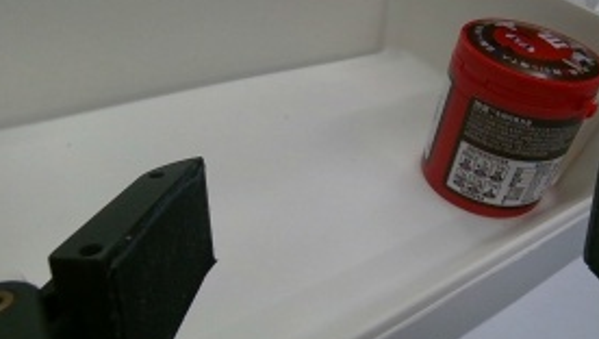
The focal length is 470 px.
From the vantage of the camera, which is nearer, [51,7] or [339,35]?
[51,7]

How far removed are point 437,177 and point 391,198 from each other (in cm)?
2.5

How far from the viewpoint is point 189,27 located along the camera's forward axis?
270 mm

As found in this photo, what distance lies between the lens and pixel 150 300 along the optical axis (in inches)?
3.16

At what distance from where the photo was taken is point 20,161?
228mm

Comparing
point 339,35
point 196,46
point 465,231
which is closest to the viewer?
point 465,231

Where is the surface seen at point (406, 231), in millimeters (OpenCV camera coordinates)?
(49, 28, 211)

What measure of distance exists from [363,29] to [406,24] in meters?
0.032

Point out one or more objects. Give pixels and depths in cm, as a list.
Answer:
- white open box (153,46): 26.6 cm
- red lid (528,48): 19.0 cm

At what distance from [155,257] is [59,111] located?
206 millimetres

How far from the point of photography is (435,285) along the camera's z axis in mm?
154

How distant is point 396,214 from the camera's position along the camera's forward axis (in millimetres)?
220

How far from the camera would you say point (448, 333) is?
0.167 metres

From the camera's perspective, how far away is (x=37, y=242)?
0.192 meters

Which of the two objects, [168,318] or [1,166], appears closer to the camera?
[168,318]

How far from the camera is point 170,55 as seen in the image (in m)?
0.272

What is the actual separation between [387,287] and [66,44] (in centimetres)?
19.3

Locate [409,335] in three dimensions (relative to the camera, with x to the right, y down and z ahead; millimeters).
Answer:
(37, 55, 153)
